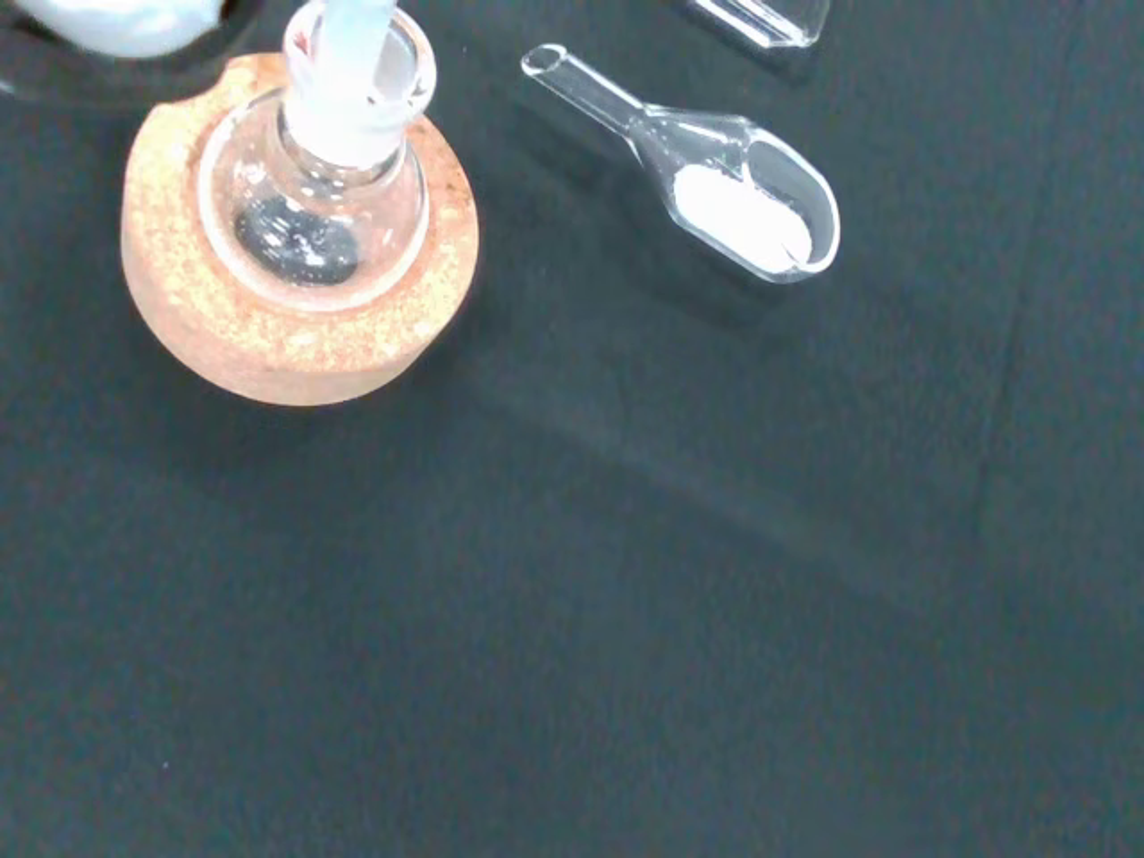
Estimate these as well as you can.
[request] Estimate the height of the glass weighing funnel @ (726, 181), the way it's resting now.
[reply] 2.4 cm
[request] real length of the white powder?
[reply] 4.6 cm
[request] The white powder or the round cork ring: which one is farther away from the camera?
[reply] The white powder
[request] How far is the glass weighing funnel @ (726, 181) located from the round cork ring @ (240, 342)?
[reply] 15.5 cm
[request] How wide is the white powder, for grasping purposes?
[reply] 1.9 cm
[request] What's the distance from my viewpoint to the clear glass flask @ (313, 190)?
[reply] 23.2 cm
